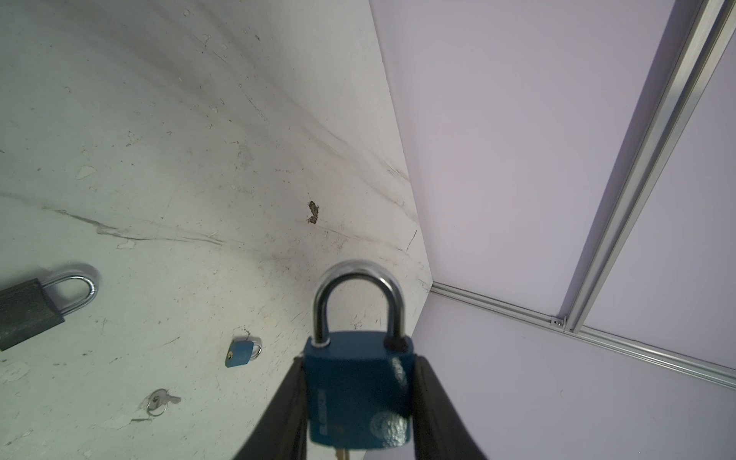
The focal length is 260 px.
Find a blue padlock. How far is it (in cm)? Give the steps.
Location: (358, 365)
Edge pixels: (304, 354), (414, 354)
Size in pixels = 414 − 304 = 110 px
True size ≈ 3.7 cm
Depth = focal length × true size ÷ size in pixels = 260 × 3.7 ÷ 110 = 8.7 cm
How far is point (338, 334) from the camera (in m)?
0.098
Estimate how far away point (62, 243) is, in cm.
17.8
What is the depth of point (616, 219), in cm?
44.3
